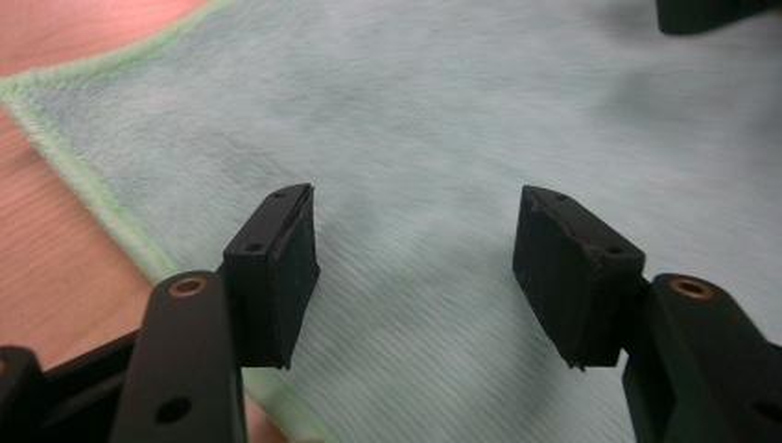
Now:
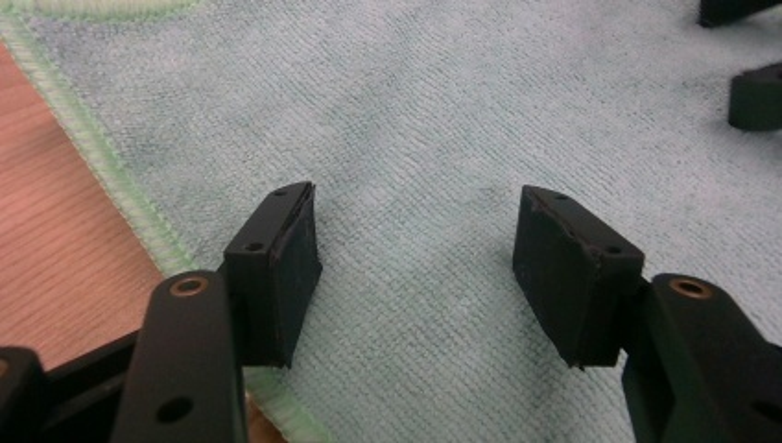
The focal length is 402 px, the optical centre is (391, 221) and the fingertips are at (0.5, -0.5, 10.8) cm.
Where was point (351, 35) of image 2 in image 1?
[317, 48]
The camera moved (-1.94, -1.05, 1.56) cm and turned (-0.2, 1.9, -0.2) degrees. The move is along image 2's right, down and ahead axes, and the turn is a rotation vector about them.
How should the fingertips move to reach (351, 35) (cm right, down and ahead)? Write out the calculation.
Match in image 1: (317, 48)
Lens distortion: small
Corrected for the turn = (317, 48) rotated by (0.2, -1.9, 0.2) degrees = (304, 45)
Disparity in x = 304 − 351 = -47 px
Pixels from centre = 304 − 391 = -87 px
Depth = (focal length × move right − pixels from centre × move ahead) ÷ disparity = (402 × (-1.94) − (-87) × 1.56) ÷ (-47) = (-779.88 − (-135.72)) ÷ (-47) = -644.16 ÷ (-47) = 13.7 cm
Right of the camera = (x − centre x) × depth ÷ focal length = (351 − 391) × 13.7 ÷ 402 = -1.4 cm
Down from the camera = (y − centre y) × depth ÷ focal length = (35 − 221) × 13.7 ÷ 402 = -6.3 cm
From the fingertips = (right, down, depth) − fingertips = (-1.4, -6.3, 13.7) − (0.5, -0.5, 10.8) = (-1.9, -5.8, 2.9) cm
Between the fingers? no
